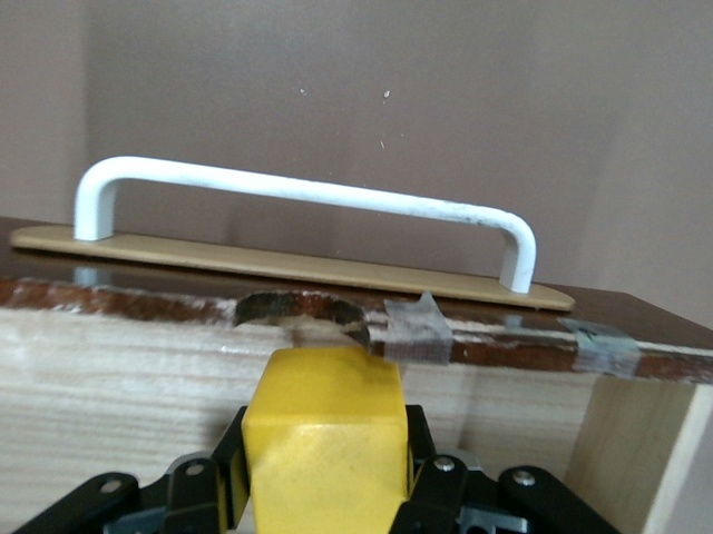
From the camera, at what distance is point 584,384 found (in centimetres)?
20.6

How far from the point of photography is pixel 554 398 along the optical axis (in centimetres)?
20.6

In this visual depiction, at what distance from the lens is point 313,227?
0.296 m

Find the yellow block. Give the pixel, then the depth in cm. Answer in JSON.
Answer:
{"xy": [323, 434], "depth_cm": 12.6}

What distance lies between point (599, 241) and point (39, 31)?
1.289 ft

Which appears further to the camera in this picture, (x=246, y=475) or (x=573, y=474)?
(x=573, y=474)

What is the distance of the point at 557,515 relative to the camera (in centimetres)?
9.2

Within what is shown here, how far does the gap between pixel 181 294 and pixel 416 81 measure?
8.74 inches

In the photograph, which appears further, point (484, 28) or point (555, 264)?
point (555, 264)

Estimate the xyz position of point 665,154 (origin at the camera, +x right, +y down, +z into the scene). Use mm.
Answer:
(220, -82, 306)

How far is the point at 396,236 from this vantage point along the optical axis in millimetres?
304

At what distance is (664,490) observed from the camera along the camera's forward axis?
0.577ft

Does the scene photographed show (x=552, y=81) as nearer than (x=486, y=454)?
No

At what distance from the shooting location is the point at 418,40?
27.0cm

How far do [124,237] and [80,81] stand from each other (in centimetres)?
17.0

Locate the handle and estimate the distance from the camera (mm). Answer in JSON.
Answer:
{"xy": [302, 190], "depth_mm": 147}

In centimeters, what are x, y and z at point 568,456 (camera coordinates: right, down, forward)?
(10.6, 9.6, 21.7)

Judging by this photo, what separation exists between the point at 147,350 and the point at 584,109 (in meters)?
0.304

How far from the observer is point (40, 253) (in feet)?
0.438
